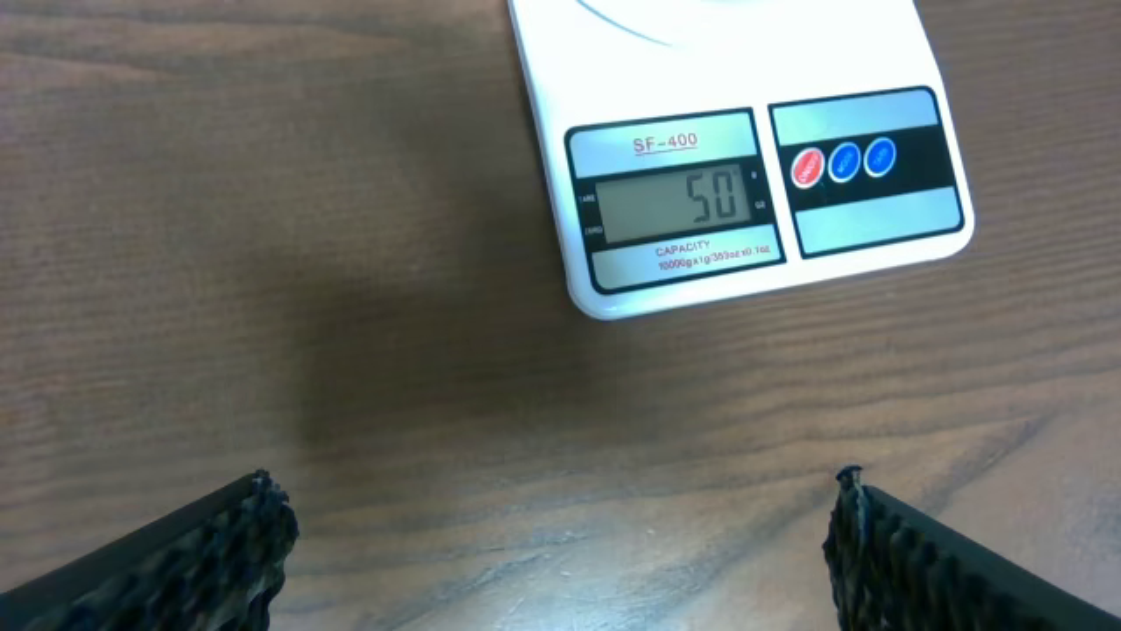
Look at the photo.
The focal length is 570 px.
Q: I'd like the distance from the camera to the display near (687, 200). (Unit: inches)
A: 7.4 in.
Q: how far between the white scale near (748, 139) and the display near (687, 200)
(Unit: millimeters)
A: 32 mm.
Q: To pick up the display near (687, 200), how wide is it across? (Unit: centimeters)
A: 2.0 cm.
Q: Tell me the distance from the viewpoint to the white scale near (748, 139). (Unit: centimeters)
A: 19.4 cm.
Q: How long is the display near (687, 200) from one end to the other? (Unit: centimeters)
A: 5.1 cm.
